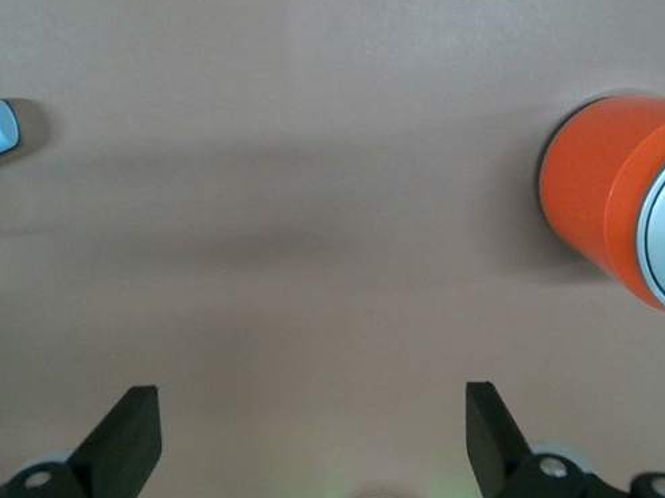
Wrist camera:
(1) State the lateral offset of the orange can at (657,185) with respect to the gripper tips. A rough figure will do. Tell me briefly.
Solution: 24 cm to the right to line up with the orange can at (657,185).
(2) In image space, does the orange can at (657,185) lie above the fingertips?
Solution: Yes.
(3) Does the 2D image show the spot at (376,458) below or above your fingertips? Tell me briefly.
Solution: In the 2D image, the spot at (376,458) is below the fingertips.
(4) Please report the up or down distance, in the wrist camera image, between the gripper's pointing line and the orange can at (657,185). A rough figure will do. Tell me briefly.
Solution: Shift 5 cm up to line up.
